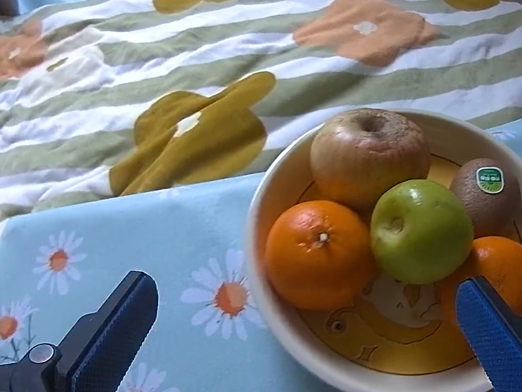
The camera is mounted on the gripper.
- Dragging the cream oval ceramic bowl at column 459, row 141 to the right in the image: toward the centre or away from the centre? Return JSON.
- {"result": "away from the centre"}
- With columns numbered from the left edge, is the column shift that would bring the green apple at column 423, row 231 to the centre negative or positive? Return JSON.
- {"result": "negative"}
